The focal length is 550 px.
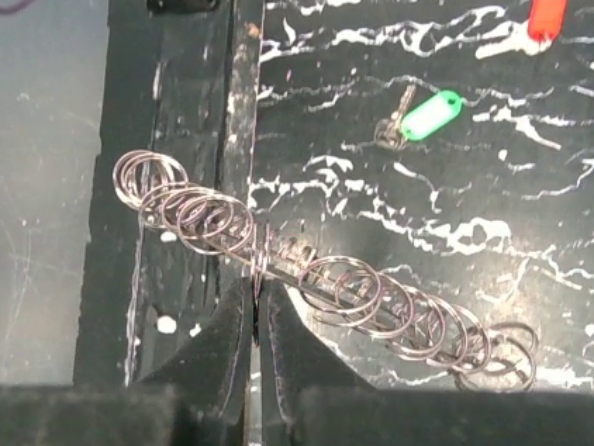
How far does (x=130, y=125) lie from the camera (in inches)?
19.50

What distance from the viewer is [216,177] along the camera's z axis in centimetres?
47.4

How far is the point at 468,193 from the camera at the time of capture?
16.57 inches

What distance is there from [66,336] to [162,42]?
0.282 meters

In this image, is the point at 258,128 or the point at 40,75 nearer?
the point at 258,128

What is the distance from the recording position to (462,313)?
406 millimetres

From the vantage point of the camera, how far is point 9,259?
0.511 meters

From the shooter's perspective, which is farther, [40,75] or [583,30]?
[40,75]

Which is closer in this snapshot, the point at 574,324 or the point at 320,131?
the point at 574,324

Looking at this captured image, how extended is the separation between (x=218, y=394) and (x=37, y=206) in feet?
1.635

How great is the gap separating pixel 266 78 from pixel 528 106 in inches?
8.16

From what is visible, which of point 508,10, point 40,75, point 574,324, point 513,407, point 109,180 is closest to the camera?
point 513,407

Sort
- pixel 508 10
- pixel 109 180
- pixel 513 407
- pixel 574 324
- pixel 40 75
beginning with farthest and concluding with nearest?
pixel 40 75 → pixel 109 180 → pixel 508 10 → pixel 574 324 → pixel 513 407

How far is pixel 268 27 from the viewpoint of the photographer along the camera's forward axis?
18.65 inches

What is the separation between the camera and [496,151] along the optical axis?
0.419 metres

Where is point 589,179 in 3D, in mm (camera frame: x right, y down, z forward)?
(207, -31, 403)

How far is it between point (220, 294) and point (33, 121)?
0.844 ft

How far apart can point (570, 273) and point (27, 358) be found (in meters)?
0.460

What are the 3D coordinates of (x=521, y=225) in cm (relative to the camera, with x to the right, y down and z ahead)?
(16.3, 0.2, 41.0)

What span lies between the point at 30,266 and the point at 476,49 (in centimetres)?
43.2

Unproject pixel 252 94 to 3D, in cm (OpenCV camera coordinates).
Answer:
(-3.9, -11.0, 47.4)

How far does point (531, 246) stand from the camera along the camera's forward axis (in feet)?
1.334

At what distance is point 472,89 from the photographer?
428 millimetres
